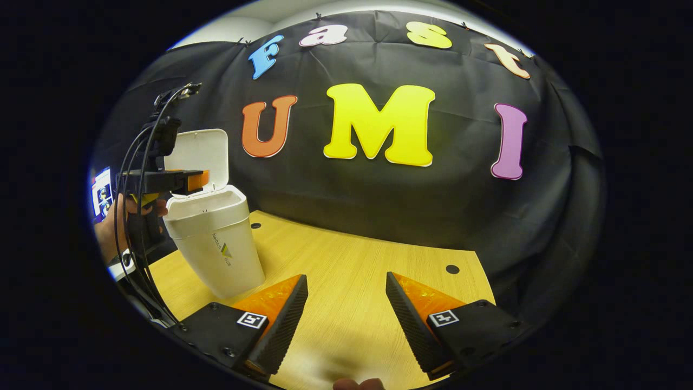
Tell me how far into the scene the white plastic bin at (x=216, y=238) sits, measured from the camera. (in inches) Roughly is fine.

10 in

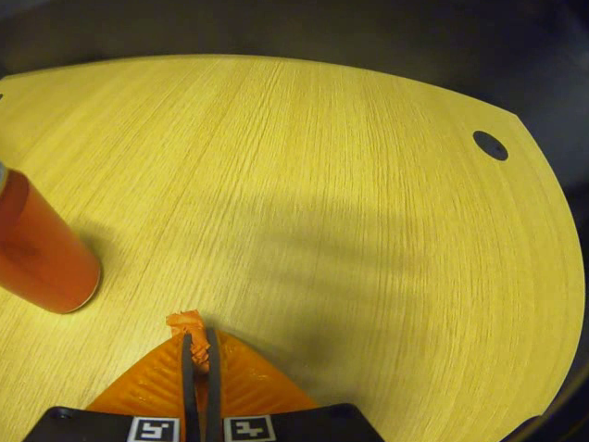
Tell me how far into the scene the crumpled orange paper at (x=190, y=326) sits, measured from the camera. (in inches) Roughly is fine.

5 in

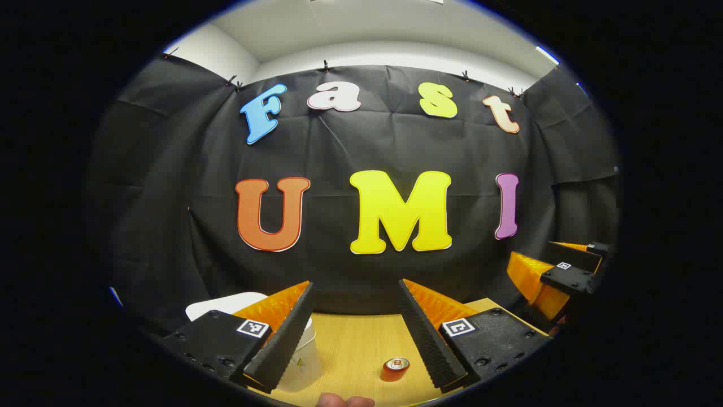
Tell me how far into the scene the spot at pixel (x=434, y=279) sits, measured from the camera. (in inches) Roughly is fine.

22 in

